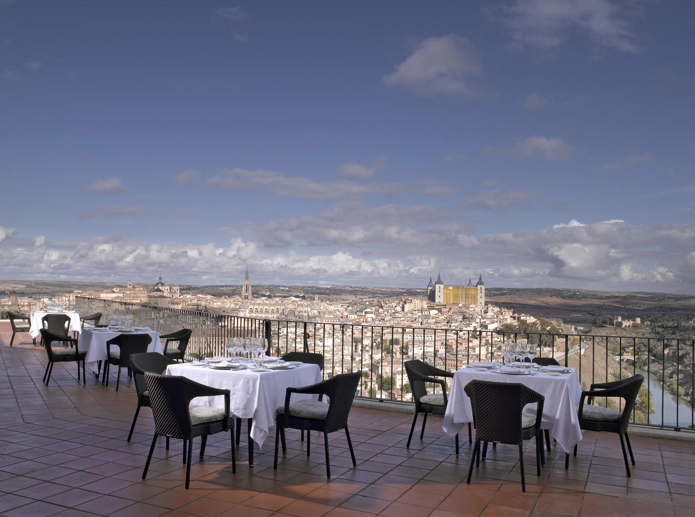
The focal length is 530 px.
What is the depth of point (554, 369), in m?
4.89
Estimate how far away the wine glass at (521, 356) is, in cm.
511.7
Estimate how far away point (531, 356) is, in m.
5.11
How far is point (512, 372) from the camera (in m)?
4.67
